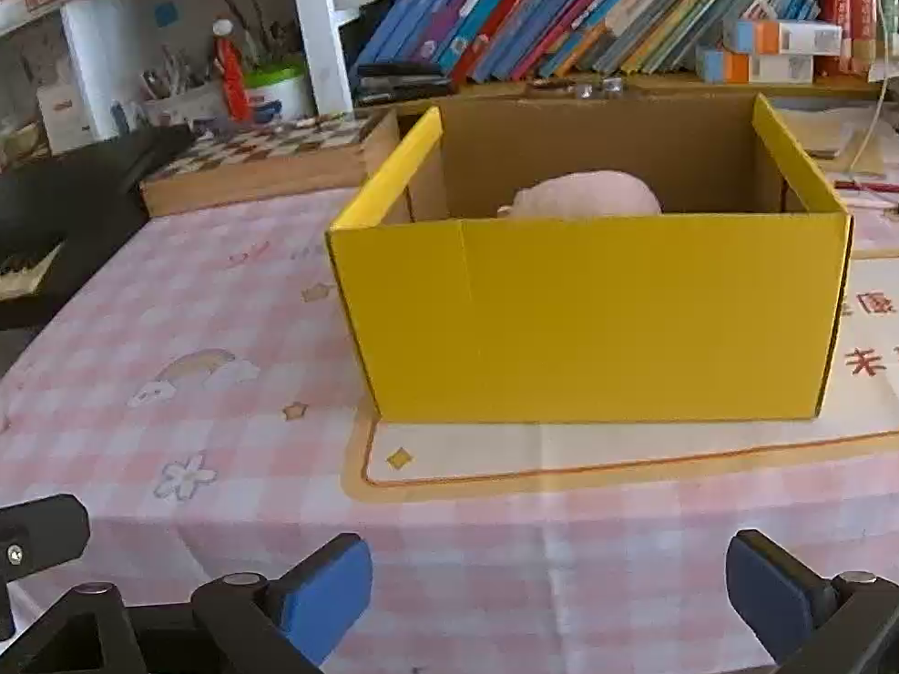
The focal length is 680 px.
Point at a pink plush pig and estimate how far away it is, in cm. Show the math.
Location: (578, 192)
Edges: (514, 197), (653, 192)
Apparent size = √((653 - 514)² + (197 - 192)²) = 139 px
Actual size ≈ 9.3 cm
Depth = focal length · actual size / apparent size = 680 · 9.3 / 139 = 45.5 cm
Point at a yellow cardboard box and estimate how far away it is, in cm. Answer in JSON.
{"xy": [594, 315], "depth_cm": 31.0}
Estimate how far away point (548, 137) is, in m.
0.46
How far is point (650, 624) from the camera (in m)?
0.35
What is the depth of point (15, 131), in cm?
85.9
